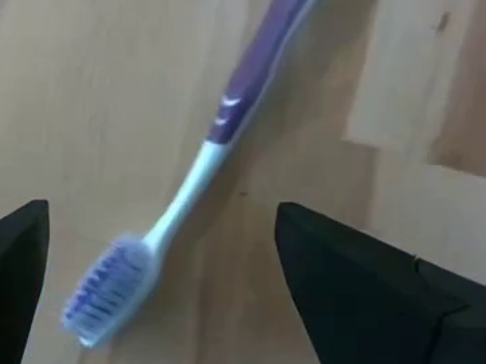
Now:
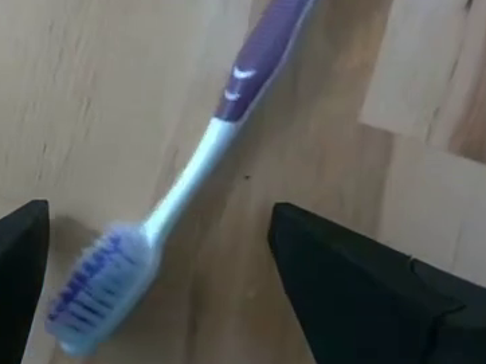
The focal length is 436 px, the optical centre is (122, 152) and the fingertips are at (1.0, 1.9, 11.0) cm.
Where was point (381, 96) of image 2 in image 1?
[363, 115]
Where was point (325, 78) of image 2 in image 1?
[310, 101]
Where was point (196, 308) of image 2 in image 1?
[203, 308]
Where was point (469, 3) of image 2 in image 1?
[443, 25]
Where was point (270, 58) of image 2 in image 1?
[254, 87]
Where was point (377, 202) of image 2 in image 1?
[365, 211]
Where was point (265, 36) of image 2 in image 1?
[249, 69]
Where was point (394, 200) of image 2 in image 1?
[380, 208]
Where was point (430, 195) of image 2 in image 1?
[414, 202]
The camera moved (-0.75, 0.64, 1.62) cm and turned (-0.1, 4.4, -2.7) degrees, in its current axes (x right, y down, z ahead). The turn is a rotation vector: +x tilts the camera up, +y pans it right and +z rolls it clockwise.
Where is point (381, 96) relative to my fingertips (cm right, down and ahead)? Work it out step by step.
Same point in image 1: (363, 115)
Lens distortion: small
With the camera's turn undone = (363, 115) rotated by (0.1, -4.4, 2.7) degrees = (322, 126)
Disparity in x = 322 - 381 = -59 px
Pixels from centre = 322 - 122 = 200 px
Depth = (focal length × move right - pixels from centre × move ahead) / disparity = (436 × (-0.75) - 200 × 1.62) / (-59) = (-327 - 324) / (-59) = -651 / (-59) = 11.0 cm
Right of the camera = (x - centre x) × depth / focal length = (381 - 122) × 11.0 / 436 = 6.5 cm
Down from the camera = (y - centre y) × depth / focal length = (96 - 152) × 11.0 / 436 = -1.4 cm
Offset = (right, down, depth) - fingertips = (6.5, -1.4, 11.0) - (1.0, 1.9, 11.0) = (5.5, -3.3, 0.0) cm
Between the fingers? no
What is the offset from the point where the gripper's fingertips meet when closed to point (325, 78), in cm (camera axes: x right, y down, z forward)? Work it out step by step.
Same point in image 1: (310, 101)
Lens distortion: small
With the camera's turn undone = (310, 101) rotated by (0.1, -4.4, 2.7) degrees = (274, 110)
Disparity in x = 274 - 325 = -51 px
Pixels from centre = 274 - 122 = 152 px
Depth = (focal length × move right - pixels from centre × move ahead) / disparity = (436 × (-0.75) - 152 × 1.62) / (-51) = (-327 - 246.24) / (-51) = -573.24 / (-51) = 11.2 cm
Right of the camera = (x - centre x) × depth / focal length = (325 - 122) × 11.2 / 436 = 5.2 cm
Down from the camera = (y - centre y) × depth / focal length = (78 - 152) × 11.2 / 436 = -1.9 cm
Offset = (right, down, depth) - fingertips = (5.2, -1.9, 11.2) - (1.0, 1.9, 11.0) = (4.2, -3.8, 0.2) cm
Between the fingers? no
